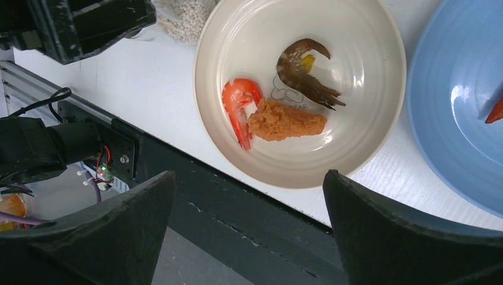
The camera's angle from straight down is 32°.
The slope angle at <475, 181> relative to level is 41°.
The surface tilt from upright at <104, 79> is 90°.
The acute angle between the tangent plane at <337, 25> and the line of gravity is 88°.
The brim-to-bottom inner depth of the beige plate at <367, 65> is 2.1 cm.
